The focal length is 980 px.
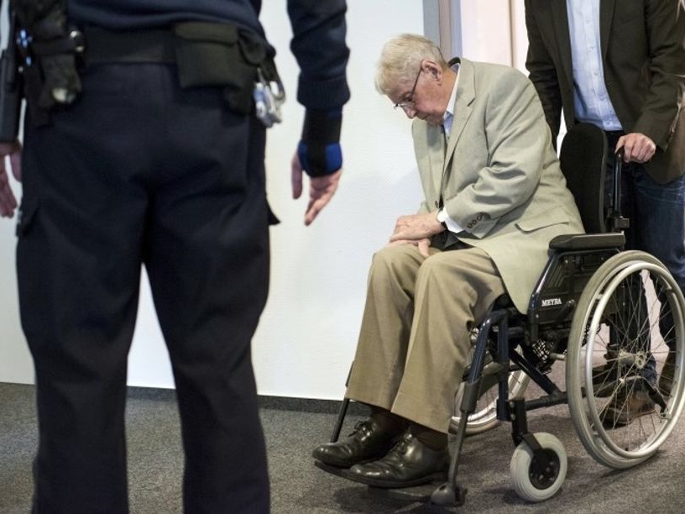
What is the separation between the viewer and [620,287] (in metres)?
2.28

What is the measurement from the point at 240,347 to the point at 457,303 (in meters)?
1.01

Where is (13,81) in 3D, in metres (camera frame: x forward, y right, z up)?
(1.05, -0.35, 0.19)

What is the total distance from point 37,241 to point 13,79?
0.18m

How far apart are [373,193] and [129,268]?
6.37ft

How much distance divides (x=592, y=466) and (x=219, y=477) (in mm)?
1450

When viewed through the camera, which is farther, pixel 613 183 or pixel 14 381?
pixel 14 381

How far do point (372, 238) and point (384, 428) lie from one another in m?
0.91

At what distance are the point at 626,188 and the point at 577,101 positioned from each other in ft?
0.92

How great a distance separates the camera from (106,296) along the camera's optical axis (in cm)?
102

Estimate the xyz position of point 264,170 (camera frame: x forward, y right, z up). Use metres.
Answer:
(1.13, -0.09, 0.10)

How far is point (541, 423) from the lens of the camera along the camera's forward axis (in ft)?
9.18

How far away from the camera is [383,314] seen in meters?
2.16

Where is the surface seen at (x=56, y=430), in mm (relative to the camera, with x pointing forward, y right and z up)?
(1025, -298, -181)

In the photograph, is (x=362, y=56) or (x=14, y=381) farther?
(x=14, y=381)

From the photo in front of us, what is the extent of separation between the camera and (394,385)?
214 centimetres

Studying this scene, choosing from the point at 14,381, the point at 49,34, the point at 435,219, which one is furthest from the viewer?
the point at 14,381

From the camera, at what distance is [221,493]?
110 cm

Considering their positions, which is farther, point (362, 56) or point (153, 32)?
point (362, 56)

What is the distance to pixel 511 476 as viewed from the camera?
2.06m

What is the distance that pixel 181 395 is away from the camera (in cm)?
109

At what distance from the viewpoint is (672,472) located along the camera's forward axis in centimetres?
223

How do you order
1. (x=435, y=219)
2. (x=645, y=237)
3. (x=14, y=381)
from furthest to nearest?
(x=14, y=381)
(x=645, y=237)
(x=435, y=219)
